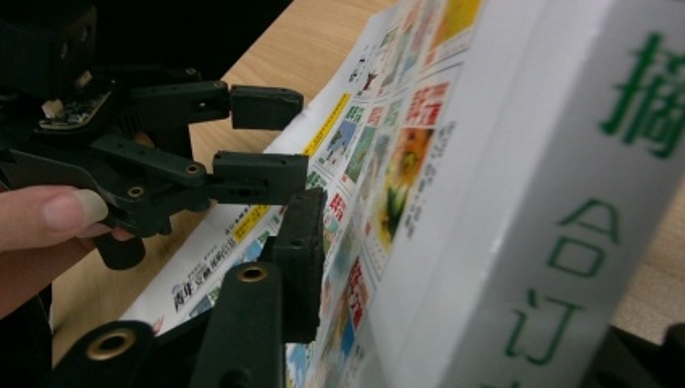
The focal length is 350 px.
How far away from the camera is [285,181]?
0.153 metres

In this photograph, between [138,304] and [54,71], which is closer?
[54,71]

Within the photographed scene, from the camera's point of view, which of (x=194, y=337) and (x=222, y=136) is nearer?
(x=194, y=337)

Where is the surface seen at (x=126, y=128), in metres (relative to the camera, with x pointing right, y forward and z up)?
(-0.109, 0.178, 0.033)

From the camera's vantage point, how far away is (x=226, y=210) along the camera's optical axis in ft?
0.643

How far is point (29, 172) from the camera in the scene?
130mm

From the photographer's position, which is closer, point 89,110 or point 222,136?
point 89,110

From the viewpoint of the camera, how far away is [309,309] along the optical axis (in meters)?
0.083

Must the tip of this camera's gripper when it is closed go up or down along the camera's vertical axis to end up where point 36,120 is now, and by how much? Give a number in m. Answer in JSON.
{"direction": "up", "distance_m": 0.036}

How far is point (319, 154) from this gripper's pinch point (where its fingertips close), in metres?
0.077

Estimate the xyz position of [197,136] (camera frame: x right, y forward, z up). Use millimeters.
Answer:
(-121, 295, 48)

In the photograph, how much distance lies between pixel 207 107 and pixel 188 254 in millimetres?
83

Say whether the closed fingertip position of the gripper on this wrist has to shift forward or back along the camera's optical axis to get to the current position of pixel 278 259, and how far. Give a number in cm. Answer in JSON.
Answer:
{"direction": "back", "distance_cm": 3.2}

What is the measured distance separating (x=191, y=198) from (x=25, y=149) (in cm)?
6.0

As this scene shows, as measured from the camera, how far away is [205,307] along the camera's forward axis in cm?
17.0

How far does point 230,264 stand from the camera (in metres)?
0.175

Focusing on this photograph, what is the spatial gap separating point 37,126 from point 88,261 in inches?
7.44

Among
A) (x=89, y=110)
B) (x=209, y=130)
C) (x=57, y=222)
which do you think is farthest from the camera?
(x=209, y=130)

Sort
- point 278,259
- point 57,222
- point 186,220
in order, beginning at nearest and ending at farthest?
point 278,259
point 57,222
point 186,220

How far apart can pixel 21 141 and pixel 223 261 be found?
94 mm

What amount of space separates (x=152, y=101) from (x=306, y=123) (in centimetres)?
8.0

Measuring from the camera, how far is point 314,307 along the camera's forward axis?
85mm

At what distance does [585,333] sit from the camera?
0.148 feet

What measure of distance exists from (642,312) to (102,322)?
28.4cm

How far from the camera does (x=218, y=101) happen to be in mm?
196

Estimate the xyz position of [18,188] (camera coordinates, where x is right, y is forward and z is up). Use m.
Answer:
(-0.125, 0.135, 0.002)

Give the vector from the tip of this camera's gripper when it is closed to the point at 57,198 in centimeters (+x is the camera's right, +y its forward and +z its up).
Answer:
(-11.4, 1.7, 0.5)
